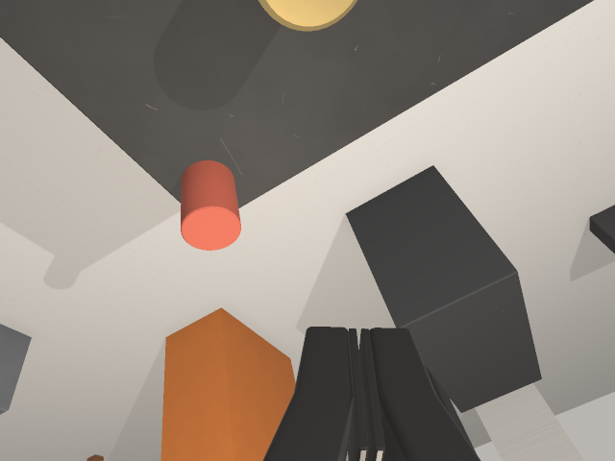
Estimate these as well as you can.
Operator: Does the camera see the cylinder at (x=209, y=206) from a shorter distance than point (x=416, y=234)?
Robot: Yes.
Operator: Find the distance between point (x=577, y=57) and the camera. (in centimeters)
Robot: 123.5 cm.
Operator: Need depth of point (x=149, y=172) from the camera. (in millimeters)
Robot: 429 mm.
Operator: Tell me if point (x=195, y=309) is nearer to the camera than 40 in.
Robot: No.
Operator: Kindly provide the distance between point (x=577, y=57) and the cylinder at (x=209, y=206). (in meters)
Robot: 1.349 m.
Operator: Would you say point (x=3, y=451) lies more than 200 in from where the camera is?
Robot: No.
